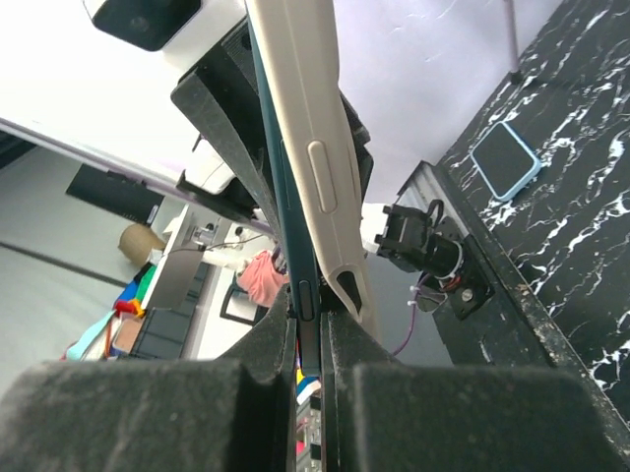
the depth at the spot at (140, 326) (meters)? The camera is 2.396 m from the spot at (140, 326).
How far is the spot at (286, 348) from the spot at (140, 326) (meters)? ~2.606 m
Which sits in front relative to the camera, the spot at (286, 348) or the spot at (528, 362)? I'd say the spot at (286, 348).
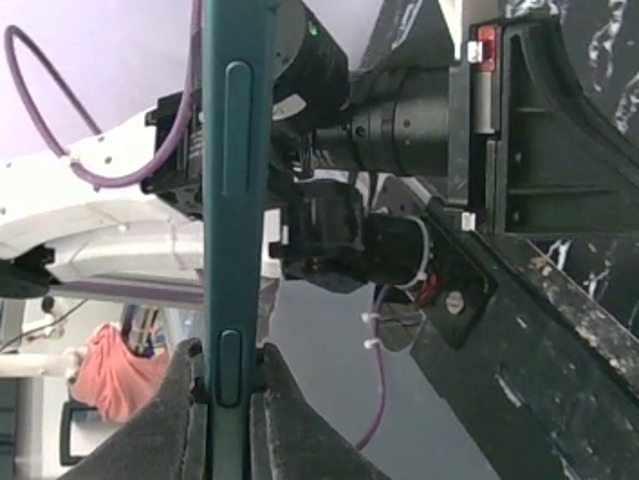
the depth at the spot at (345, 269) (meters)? The camera is 0.582 m from the spot at (345, 269).
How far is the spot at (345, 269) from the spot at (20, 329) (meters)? ~0.638 m
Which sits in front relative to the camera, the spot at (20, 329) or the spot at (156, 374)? I'd say the spot at (20, 329).
